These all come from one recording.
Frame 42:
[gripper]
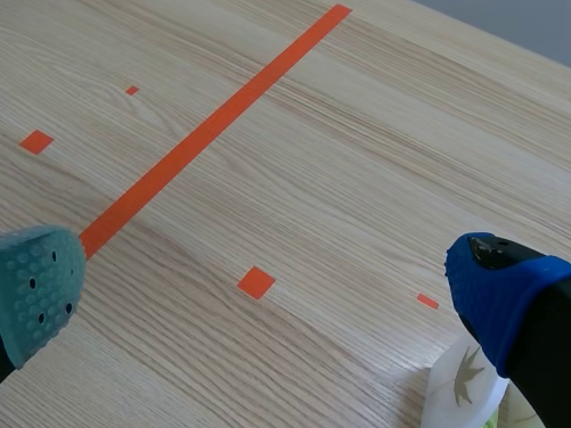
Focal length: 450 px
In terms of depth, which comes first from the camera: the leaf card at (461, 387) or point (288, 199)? leaf card at (461, 387)
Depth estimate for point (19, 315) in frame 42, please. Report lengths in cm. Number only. 8.8
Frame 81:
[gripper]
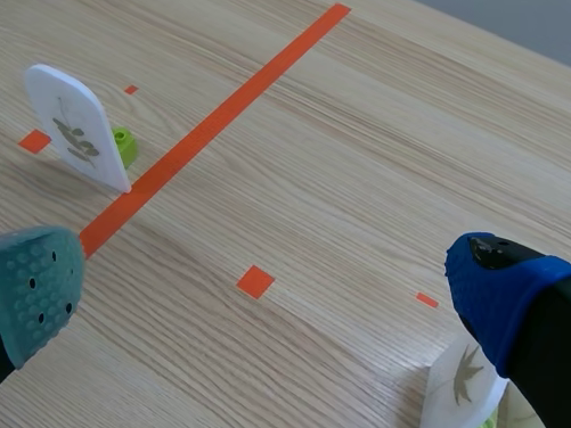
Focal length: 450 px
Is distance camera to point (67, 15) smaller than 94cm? yes
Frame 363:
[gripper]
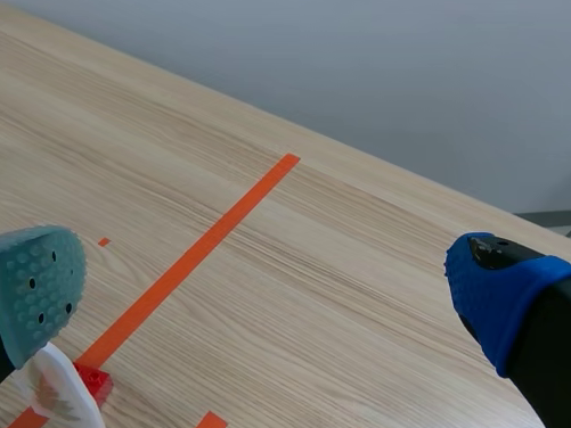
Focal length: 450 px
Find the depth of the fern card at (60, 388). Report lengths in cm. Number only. 28.8
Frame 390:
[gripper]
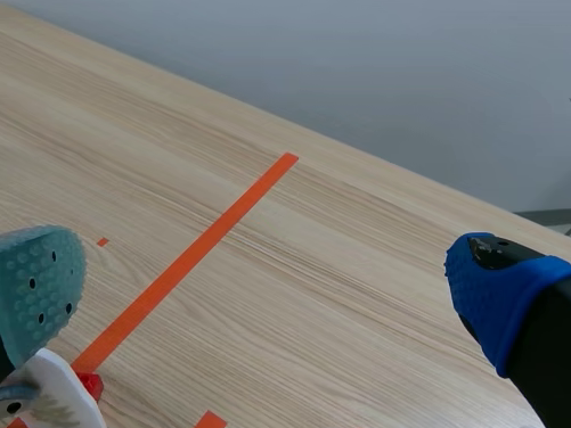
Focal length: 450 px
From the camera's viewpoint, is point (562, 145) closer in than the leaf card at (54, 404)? no
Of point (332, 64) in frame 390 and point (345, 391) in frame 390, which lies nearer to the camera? point (345, 391) in frame 390
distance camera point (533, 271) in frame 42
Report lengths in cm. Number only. 8.3
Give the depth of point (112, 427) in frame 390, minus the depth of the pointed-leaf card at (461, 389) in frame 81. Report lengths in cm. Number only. 10.6
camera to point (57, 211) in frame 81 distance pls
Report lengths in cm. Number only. 33.4
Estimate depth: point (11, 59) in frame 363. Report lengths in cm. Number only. 67.8
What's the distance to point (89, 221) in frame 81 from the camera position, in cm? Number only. 33.0
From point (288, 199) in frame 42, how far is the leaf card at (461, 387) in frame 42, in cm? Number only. 18.5
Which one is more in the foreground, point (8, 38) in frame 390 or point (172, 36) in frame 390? point (8, 38) in frame 390
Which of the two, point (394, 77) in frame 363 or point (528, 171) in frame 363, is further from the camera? point (528, 171) in frame 363
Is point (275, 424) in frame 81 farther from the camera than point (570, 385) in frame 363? yes
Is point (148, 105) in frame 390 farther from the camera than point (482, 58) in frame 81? yes
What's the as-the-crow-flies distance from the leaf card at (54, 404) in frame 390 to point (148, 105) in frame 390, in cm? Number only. 43.4
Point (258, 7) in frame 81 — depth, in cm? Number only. 48.8
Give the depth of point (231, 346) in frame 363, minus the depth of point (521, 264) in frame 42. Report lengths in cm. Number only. 30.0
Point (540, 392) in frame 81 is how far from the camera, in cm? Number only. 8.2
